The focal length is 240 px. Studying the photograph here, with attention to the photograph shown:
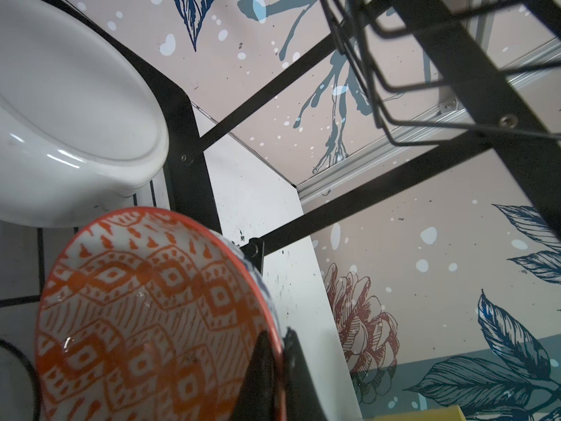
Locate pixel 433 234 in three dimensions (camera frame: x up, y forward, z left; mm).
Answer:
(-47, 502, -320)

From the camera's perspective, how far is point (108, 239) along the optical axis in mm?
108

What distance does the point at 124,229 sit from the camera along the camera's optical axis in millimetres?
106

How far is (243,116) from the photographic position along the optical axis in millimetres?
179

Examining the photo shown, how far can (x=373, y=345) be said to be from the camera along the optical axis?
509 millimetres

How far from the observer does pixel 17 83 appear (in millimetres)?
95

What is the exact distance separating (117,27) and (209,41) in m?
0.11

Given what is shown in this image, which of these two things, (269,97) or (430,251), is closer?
(269,97)

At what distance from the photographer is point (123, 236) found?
10.9cm

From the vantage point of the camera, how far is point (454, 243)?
47.7cm

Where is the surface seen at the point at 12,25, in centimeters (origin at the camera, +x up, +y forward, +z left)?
(7.6, 10.1, 11.8)

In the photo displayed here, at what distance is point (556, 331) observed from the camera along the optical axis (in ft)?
1.25

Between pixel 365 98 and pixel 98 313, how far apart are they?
1.715 ft

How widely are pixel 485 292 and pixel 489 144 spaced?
459 mm

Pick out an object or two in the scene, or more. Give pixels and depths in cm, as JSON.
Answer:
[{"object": "orange-patterned bowl", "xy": [145, 310], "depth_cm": 13.3}, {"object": "white bowl", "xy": [51, 109], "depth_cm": 10.2}]

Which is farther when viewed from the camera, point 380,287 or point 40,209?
point 380,287

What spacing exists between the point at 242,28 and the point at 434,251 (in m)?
0.52
